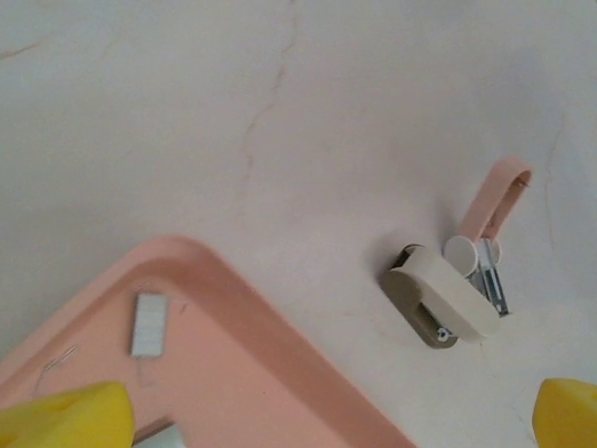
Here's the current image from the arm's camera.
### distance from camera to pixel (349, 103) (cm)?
29.1

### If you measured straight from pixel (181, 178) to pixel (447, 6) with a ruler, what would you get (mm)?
293

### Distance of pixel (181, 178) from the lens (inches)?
8.7

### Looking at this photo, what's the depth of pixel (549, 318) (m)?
0.330

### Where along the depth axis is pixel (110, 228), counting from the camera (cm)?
20.0

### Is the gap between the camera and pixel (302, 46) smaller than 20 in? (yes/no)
yes

